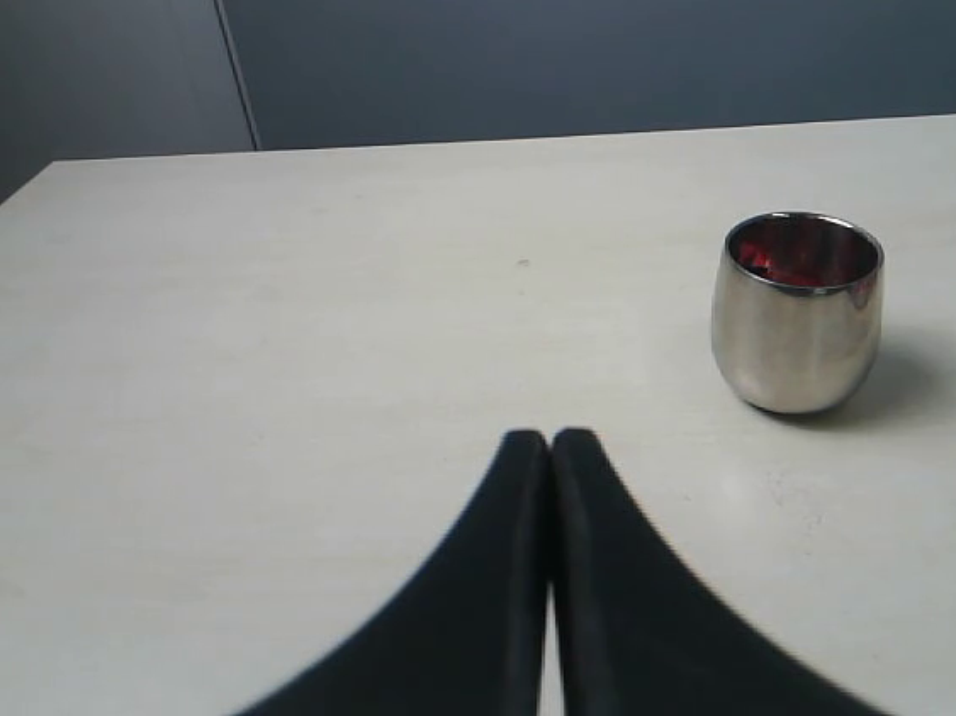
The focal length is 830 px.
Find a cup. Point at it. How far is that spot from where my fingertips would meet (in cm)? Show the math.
Where the fingertips would meet: at (550, 493), depth: about 12.0 cm
Cup: at (797, 307), depth: about 37.0 cm
Ahead = object depth - fingertip depth = 37.0 - 12.0 = 25.0 cm
Right of the fingertips: about 11.3 cm
Down from the fingertips: about -1.6 cm
Distance = sqrt(ahead^2 + right^2 + down^2) = sqrt(25.0^2 + 11.3^2 + (-1.6)^2) = 27.5 cm
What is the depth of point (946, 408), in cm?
41.2
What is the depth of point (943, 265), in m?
0.523
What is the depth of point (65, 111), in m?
0.974
